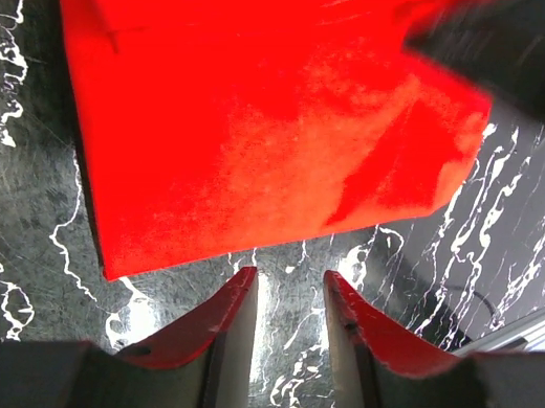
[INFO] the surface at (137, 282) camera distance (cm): 22.1
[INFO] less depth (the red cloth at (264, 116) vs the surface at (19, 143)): surface at (19, 143)
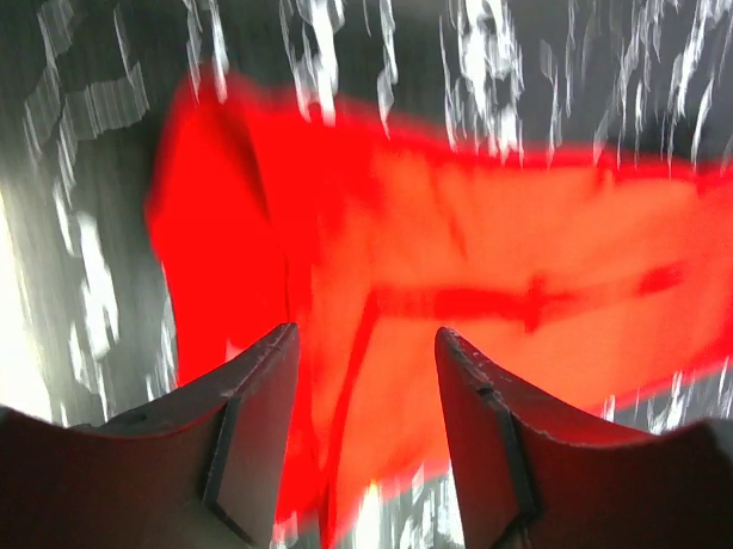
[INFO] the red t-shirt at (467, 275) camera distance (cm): 30.8
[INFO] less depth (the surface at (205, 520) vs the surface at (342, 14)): surface at (205, 520)
